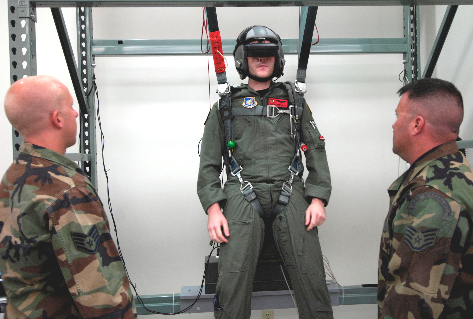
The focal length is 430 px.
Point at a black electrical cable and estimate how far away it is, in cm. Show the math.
Pixel: (115, 226)
Opposite edges: (94, 74), (177, 313)
Size in the image = √((177 − 94)² + (313 − 74)²) = 253 px
True size ≈ 154.9 cm
Distance from the camera = focal length × true size / size in the image = 430 × 154.9 / 253 = 263.3 cm
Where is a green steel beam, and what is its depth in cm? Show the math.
Pixel: (229, 47)
Opposite edges: (94, 47), (406, 45)
Size in the image = √((406 − 94)² + (47 − 45)²) = 312 px
True size ≈ 190.4 cm
Distance from the camera = focal length × true size / size in the image = 430 × 190.4 / 312 = 262.4 cm
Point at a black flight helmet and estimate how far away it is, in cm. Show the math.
Pixel: (258, 51)
Opposite edges: (239, 33), (282, 74)
Size in the image = √((282 − 239)² + (74 − 33)²) = 59 px
True size ≈ 29.5 cm
Distance from the camera = focal length × true size / size in the image = 430 × 29.5 / 59 = 215.0 cm
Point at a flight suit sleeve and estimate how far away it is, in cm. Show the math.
Pixel: (211, 162)
Opposite edges: (205, 213), (216, 103)
Size in the image = √((216 − 205)² + (213 − 103)²) = 111 px
True size ≈ 53.9 cm
Distance from the camera = focal length × true size / size in the image = 430 × 53.9 / 111 = 208.8 cm
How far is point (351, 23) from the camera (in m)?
2.853
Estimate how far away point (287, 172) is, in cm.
207.3
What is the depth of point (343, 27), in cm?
285.1
